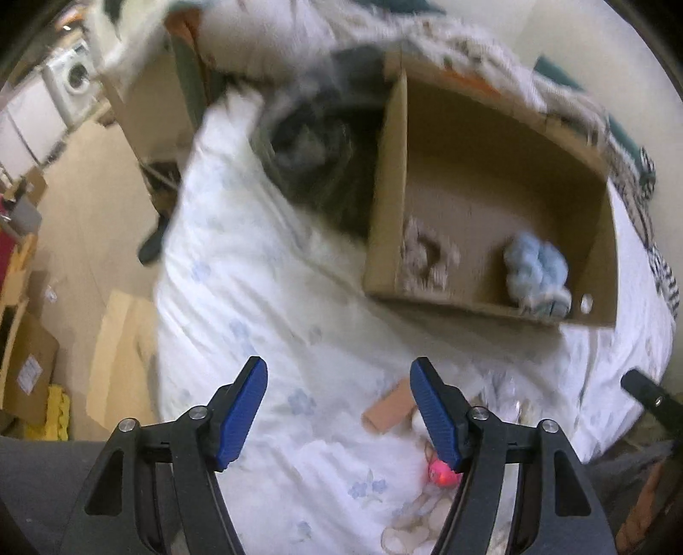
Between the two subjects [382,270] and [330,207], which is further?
[330,207]

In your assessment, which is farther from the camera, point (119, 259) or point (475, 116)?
point (119, 259)

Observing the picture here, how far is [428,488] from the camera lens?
0.17 metres

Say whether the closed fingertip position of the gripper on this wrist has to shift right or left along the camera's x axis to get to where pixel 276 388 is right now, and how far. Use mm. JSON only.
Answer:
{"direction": "left", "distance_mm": 49}

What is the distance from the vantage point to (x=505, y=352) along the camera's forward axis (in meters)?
0.23

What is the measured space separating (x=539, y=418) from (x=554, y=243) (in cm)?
22.7

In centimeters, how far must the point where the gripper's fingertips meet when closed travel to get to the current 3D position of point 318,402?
8.5

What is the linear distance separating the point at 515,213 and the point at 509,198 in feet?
0.07

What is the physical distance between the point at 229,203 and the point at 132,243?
78.6 cm

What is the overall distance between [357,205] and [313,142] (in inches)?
3.20

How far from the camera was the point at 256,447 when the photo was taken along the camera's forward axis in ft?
0.57

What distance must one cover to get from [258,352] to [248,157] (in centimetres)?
23.0

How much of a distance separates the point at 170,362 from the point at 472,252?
312 millimetres

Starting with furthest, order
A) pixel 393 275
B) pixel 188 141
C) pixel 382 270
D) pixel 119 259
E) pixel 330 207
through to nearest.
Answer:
pixel 119 259 → pixel 188 141 → pixel 330 207 → pixel 382 270 → pixel 393 275

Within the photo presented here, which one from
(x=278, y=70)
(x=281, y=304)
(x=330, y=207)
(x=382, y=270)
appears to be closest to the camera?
(x=382, y=270)

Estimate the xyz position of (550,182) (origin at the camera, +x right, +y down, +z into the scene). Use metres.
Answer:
(0.272, -0.139, 0.234)

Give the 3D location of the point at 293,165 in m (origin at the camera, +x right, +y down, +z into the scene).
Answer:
(-0.042, -0.115, 0.218)

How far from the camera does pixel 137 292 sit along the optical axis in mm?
669

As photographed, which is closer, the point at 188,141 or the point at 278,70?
the point at 278,70

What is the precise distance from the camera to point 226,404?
78 millimetres

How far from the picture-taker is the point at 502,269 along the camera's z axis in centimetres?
25.3

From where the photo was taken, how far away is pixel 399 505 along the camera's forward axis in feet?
0.53

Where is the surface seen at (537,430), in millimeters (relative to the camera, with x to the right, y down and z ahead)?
(68, 47, 61)

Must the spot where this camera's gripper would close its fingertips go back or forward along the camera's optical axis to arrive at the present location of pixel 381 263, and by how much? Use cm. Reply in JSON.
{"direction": "forward", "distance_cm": 4.8}

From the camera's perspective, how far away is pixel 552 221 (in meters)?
0.27

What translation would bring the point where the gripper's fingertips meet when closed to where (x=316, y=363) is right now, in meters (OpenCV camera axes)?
(-0.018, 0.024, 0.075)

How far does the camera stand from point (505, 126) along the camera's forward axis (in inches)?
7.10
